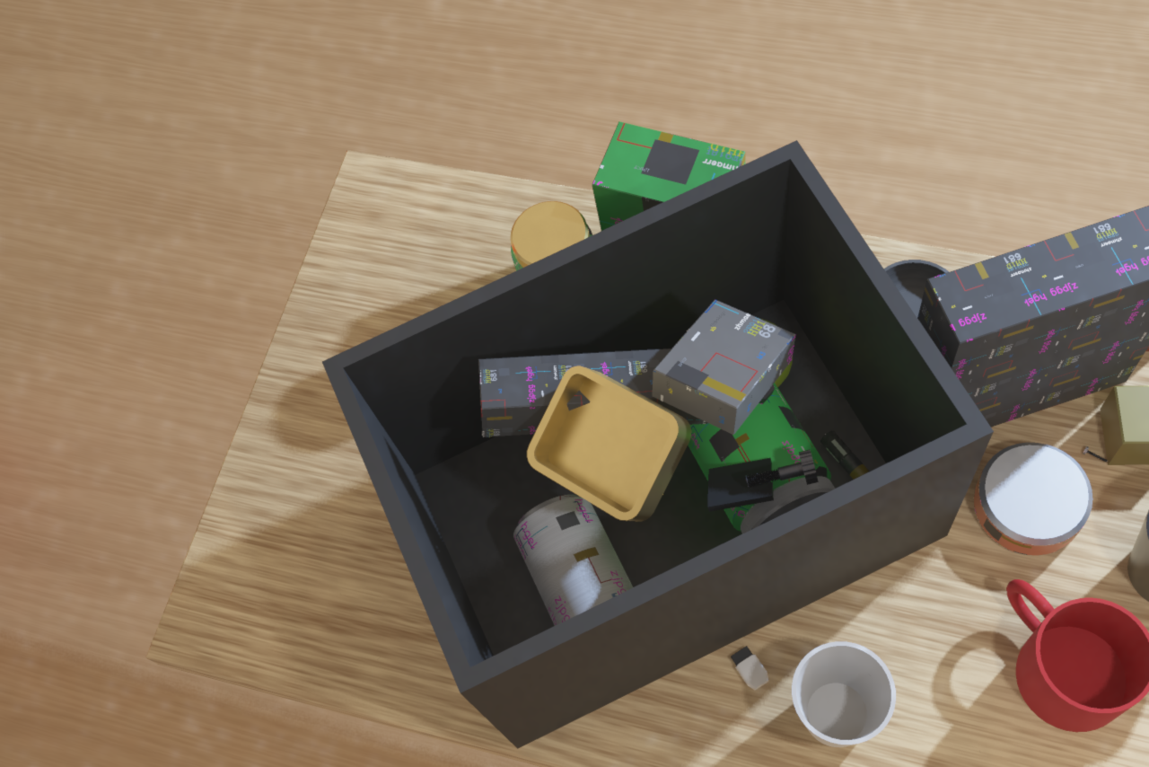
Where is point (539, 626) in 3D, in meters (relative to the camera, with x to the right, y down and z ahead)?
(-0.028, 0.196, 1.042)

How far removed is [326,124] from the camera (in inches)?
86.41

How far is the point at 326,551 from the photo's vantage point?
1.095m

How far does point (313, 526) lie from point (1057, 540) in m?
0.604

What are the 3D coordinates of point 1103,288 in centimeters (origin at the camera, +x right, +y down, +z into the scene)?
(36.4, -6.5, 89.1)

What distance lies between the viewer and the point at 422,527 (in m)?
0.942

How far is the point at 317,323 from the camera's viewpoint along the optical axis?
118.8 centimetres

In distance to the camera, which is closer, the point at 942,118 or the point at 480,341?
the point at 480,341

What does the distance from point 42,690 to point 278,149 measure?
936 millimetres

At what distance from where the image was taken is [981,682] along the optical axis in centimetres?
98.4

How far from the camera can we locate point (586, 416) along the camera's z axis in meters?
0.931

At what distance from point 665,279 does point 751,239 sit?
76 millimetres

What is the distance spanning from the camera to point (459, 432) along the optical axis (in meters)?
1.079

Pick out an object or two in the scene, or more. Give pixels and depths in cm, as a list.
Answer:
- tile [735,485]: 93.3 cm
- can [1032,498]: 100.2 cm

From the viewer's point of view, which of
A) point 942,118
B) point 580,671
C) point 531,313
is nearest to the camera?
point 580,671

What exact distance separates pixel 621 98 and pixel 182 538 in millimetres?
988

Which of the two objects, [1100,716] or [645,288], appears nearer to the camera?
[1100,716]

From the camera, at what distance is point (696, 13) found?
2194mm
